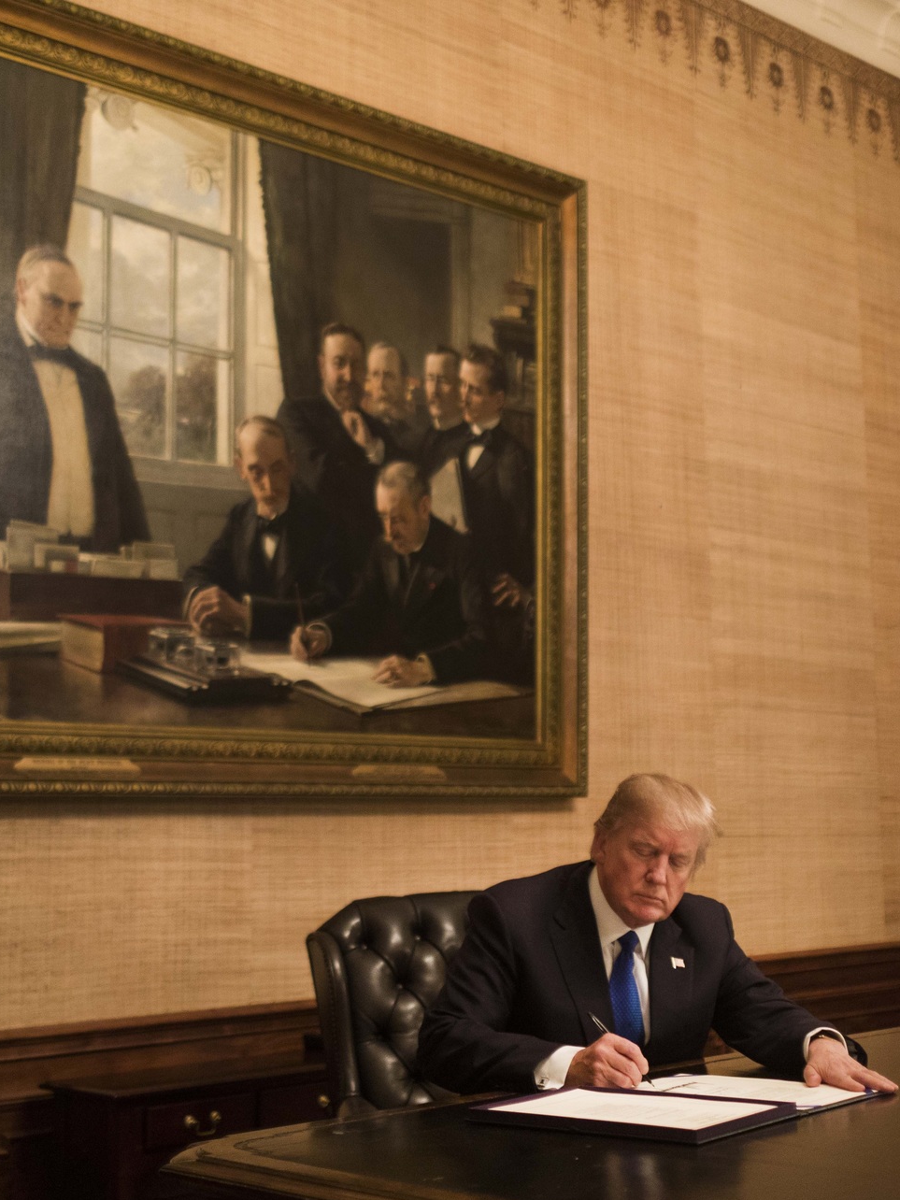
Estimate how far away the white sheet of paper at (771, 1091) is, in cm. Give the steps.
Edge pixels: (640, 1086), (875, 1092)
Actual size ≈ 36.9 cm
Size in the image = √((875 - 640)² + (1092 - 1086)²) = 235 px
Focal length ≈ 1640 px
Depth = focal length × actual size / size in the image = 1640 × 36.9 / 235 = 257.5 cm
